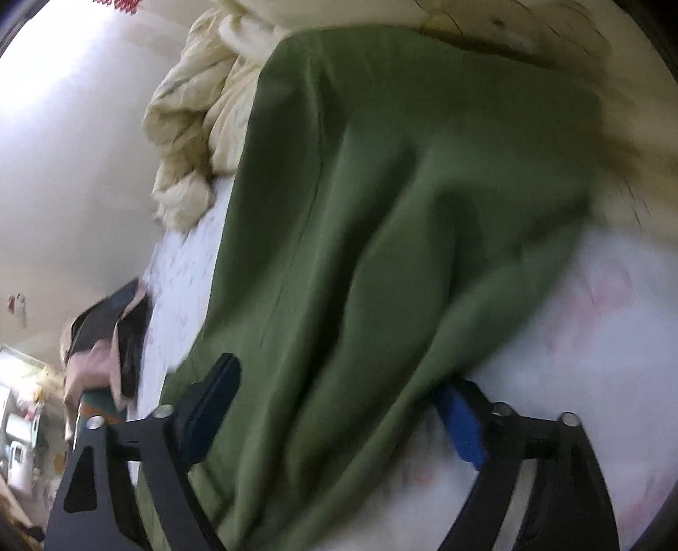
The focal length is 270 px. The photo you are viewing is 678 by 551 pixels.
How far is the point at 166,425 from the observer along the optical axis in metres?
0.056

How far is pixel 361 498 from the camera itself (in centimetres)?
9.7

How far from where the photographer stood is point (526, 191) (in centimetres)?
7.8

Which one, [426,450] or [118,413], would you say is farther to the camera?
[118,413]

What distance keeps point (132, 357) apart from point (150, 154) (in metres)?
0.922

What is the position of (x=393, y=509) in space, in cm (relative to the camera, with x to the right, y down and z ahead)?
(2.7, 10.8, 8.8)

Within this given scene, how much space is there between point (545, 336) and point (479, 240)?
0.046m

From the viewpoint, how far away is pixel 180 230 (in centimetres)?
58.6

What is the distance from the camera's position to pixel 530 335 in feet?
0.272

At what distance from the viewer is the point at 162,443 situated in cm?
4.8

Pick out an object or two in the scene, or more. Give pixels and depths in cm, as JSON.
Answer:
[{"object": "crumpled cream quilt", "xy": [195, 124], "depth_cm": 48.6}]

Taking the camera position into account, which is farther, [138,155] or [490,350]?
[138,155]

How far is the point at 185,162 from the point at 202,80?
0.711ft

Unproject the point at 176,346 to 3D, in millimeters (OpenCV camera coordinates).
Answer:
(-263, 114, 368)

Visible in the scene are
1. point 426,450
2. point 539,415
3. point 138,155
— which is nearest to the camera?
point 539,415

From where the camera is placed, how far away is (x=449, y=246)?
94 mm

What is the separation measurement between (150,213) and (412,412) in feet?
4.592

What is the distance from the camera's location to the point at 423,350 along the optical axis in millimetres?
96
